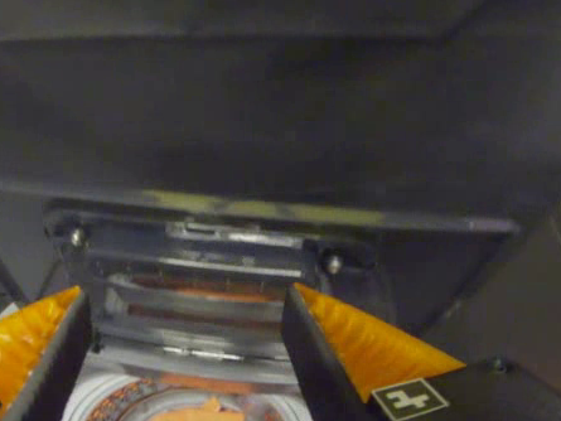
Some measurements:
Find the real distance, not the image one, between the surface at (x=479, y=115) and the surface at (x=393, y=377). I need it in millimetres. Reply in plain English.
distance from the surface at (x=479, y=115) to the surface at (x=393, y=377) is roughly 571mm
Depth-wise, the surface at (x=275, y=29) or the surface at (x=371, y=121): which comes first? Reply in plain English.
Of the surface at (x=275, y=29) and the surface at (x=371, y=121), the lower depth value goes to the surface at (x=275, y=29).
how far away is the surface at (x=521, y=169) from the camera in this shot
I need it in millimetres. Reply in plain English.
By my estimate, the surface at (x=521, y=169) is 672mm from the camera.
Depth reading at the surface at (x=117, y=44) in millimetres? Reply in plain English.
The surface at (x=117, y=44) sits 409mm from the camera.
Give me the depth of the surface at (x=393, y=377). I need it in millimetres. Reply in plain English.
Along the camera's viewing axis, the surface at (x=393, y=377) is 103mm out.
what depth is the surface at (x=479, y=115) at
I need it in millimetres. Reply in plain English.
From where the picture was taken, the surface at (x=479, y=115) is about 557mm away.
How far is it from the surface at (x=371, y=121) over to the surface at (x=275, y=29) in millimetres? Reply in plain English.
The distance separating the surface at (x=371, y=121) and the surface at (x=275, y=29) is roughly 206mm.
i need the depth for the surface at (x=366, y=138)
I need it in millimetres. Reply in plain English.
The surface at (x=366, y=138) is at a depth of 572mm.
